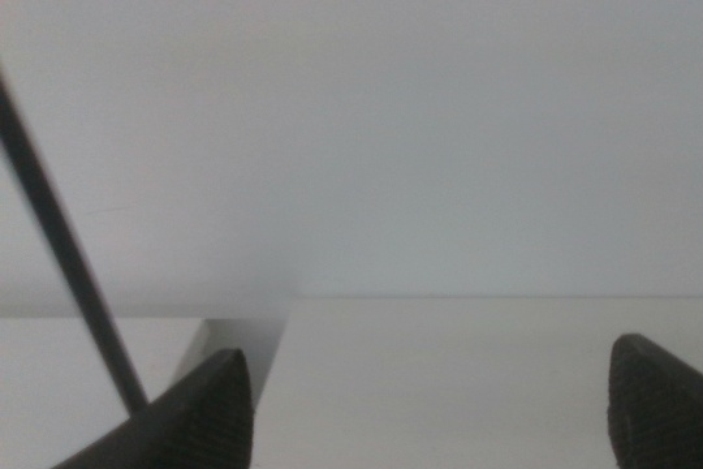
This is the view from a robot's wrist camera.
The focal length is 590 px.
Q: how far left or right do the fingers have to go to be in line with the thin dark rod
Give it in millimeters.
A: left: 235 millimetres
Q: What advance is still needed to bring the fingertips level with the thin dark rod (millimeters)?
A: 300 millimetres
